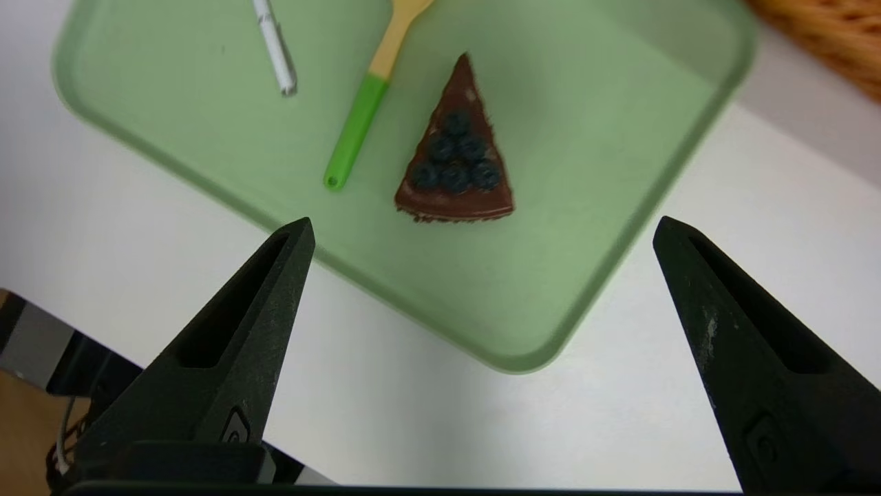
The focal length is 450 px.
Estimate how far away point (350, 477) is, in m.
0.326
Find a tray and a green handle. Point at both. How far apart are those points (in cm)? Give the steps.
Tray: at (610, 74), depth ≈ 27.9 cm
Green handle: at (374, 85), depth ≈ 27.4 cm
Gap across the image ≈ 14.7 cm
Depth gap = 27.9 - 27.4 = 0.5 cm
Total distance = √(gap across the image² + depth gap²) = √(14.7² + 0.5²) = 14.7 cm
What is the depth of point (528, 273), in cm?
29.8
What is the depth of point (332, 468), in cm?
32.6
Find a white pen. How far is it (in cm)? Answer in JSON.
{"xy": [285, 76], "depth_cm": 28.2}
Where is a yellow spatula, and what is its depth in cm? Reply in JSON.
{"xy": [383, 57], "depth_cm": 27.2}
